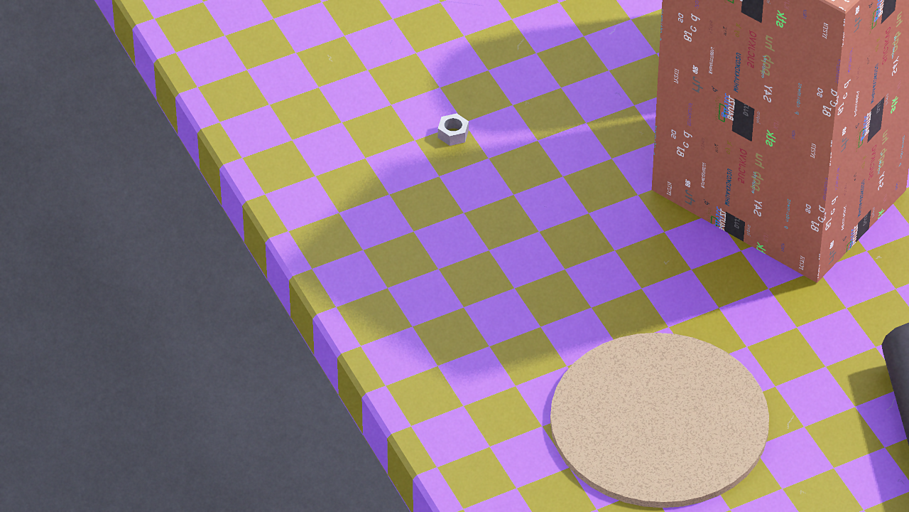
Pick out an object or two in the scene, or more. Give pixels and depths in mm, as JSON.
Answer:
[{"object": "coaster", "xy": [659, 419], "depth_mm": 1660}]

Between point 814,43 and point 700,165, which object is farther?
point 700,165

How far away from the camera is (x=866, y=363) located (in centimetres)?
168.7

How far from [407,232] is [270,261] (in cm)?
6.4

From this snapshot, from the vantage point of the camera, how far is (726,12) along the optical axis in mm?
1641

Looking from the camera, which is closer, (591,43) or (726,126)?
(726,126)

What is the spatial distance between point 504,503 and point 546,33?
0.930ft

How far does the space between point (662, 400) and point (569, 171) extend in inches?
5.67

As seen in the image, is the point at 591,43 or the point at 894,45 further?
the point at 591,43

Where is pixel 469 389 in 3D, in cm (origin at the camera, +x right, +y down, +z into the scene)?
(0.7, 5.8, 167.7)

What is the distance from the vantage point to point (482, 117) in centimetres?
178.6

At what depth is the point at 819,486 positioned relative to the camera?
164.1 cm

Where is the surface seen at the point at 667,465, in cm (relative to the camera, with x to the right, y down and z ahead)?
(9.1, 8.9, 164.3)

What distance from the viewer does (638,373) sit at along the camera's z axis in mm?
1677

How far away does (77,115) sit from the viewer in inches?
109.27

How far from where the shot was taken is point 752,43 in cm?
164.2

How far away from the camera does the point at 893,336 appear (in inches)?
65.65
